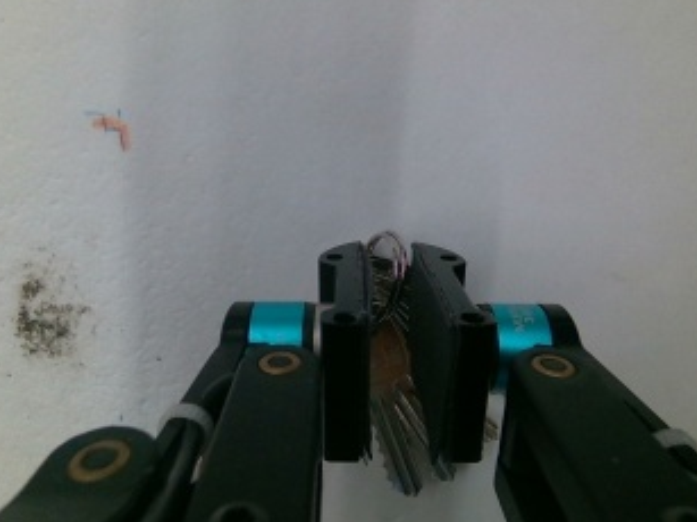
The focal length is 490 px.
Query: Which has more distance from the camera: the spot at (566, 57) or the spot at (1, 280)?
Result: the spot at (1, 280)
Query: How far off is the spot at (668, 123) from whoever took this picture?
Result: 0.109 m
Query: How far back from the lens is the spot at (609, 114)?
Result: 0.110 m
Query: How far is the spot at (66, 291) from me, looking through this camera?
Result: 0.129 m
